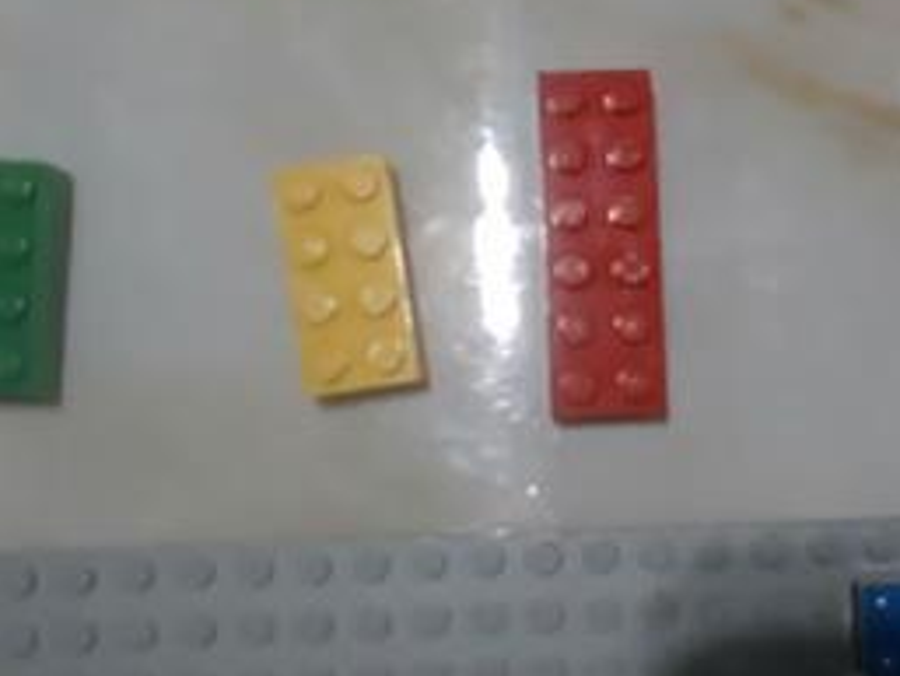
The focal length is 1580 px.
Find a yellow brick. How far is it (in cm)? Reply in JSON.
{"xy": [337, 225], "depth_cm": 21.9}
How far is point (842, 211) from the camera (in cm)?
22.9
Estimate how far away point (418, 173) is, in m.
0.227
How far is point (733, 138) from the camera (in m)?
0.229
